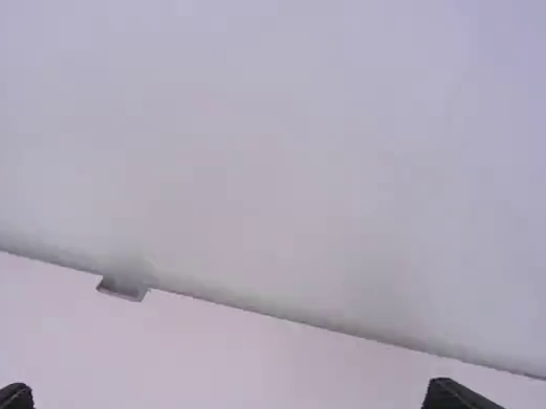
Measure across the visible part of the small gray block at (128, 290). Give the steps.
Physical span: about 6.5 cm
Edge pixels: (100, 282), (144, 295)
Span in pixels = sqrt((144 - 100)^2 + (295 - 282)^2) = 46 px
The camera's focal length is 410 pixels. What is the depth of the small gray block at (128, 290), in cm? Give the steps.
Depth = focal length * physical span / span in pixels = 410 * 6.5 / 46 = 57.9 cm
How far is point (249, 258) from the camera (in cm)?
52.2
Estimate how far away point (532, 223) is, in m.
0.412
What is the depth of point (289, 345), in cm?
50.7
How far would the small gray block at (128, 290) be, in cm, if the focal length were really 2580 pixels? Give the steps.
Depth = focal length * physical span / span in pixels = 2580 * 6.5 / 46 = 364.6 cm
